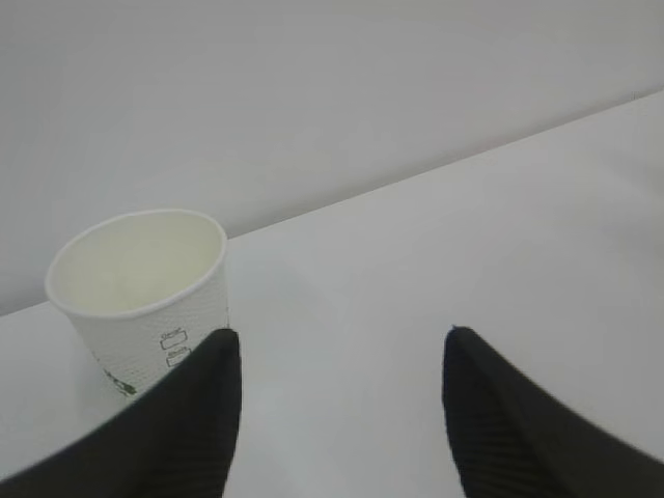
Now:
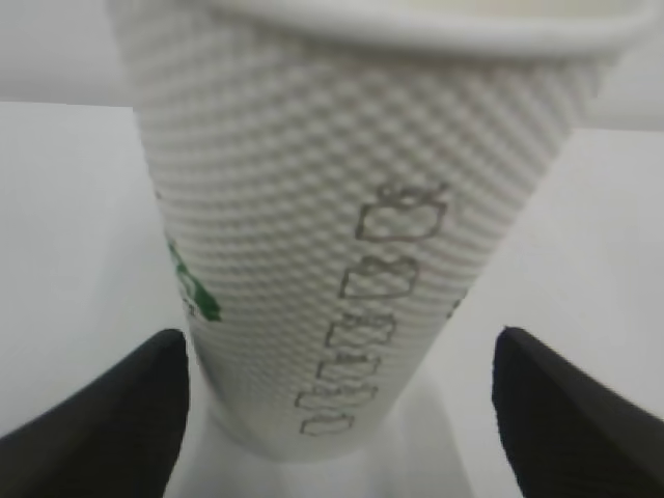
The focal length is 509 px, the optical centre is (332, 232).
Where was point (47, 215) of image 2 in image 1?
[34, 383]
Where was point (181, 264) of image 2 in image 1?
[114, 379]
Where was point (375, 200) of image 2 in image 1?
[162, 339]
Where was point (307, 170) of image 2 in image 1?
[139, 340]
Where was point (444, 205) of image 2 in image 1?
[184, 331]
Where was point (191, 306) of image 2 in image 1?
[123, 392]
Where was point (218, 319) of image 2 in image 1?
[135, 392]
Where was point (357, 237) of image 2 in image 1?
[163, 349]
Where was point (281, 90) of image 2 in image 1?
[123, 327]
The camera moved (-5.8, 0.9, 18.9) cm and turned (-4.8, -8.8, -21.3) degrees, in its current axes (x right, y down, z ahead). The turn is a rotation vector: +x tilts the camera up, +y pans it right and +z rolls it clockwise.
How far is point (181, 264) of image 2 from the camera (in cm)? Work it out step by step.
In image 1: (114, 379)
Lens distortion: small
With the camera's turn undone = (114, 379) rotated by (4.8, 8.8, 21.3) degrees = (175, 259)
Disparity in x = 175 - 181 = -6 px, too small to triangulate
Estimated depth ≈ 9.7 cm
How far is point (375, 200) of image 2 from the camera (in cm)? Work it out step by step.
In image 1: (162, 339)
Lens distortion: small
With the camera's turn undone = (162, 339) rotated by (4.8, 8.8, 21.3) degrees = (227, 241)
Disparity in x = 227 - 375 = -148 px
Pixels from centre = 227 - 332 = -105 px
Depth = (focal length · move right - pixels from centre · move ahead) / disparity = (509 · (-5.8) - (-105) · 18.9) / (-148) = (-2952.2 - (-1984.5)) / (-148) = -967.7 / (-148) = 6.5 cm
